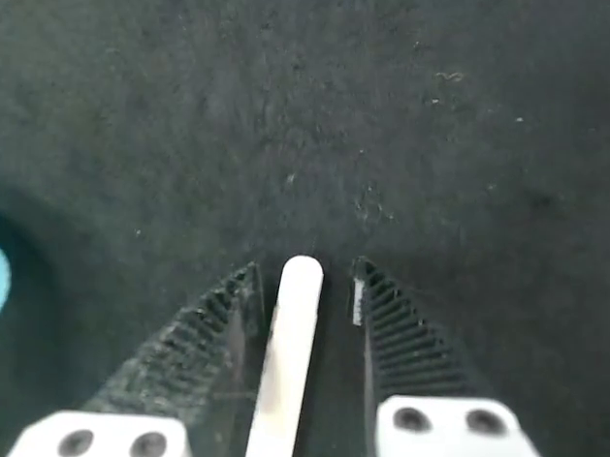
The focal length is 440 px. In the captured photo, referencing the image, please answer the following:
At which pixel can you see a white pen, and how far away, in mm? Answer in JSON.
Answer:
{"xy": [287, 363], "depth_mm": 122}

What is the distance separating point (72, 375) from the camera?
0.128m

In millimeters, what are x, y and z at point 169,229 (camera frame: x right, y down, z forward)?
(-40, 0, 130)

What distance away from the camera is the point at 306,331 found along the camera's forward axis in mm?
125

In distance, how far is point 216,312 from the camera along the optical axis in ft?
0.355

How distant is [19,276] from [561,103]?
6.64 inches

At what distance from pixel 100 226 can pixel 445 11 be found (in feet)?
0.399

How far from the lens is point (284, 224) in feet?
0.429

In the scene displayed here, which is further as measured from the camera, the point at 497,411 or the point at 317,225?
the point at 317,225

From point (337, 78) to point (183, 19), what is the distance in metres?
0.050

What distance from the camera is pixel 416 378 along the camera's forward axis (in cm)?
9.0

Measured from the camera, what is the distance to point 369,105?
132mm

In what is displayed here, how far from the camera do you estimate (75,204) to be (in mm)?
130

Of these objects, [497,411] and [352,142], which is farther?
[352,142]

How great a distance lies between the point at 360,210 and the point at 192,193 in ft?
0.165

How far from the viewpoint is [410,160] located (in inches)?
5.19

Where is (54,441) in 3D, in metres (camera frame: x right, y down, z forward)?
(-0.040, 0.034, 0.071)
